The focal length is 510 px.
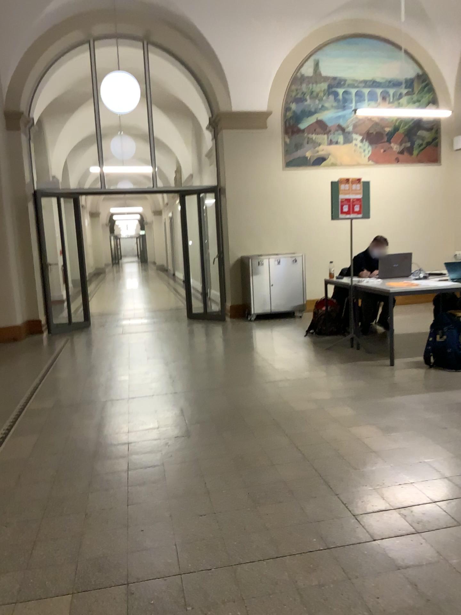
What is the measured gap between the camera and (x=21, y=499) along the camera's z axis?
2592mm

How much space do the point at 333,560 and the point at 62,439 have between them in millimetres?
2041

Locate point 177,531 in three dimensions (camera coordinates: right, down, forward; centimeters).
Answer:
(-23, 100, 223)

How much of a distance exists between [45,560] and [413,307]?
378cm

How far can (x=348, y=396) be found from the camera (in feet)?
12.9

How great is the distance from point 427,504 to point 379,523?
0.96 ft

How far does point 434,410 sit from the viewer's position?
139 inches

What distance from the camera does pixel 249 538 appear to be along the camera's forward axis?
2.15 m

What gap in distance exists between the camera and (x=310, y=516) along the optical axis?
228 cm

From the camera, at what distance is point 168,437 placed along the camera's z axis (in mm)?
3314

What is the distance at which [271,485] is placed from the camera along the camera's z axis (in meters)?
2.59

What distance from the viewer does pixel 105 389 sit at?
14.6 ft

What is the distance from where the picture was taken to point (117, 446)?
3191 millimetres

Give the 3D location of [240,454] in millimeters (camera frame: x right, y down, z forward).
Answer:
(62, 896, 2994)

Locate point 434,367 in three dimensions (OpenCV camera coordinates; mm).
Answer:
(1814, 591, 4531)

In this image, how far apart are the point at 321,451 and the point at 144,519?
1.12m

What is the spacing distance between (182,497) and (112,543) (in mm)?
441
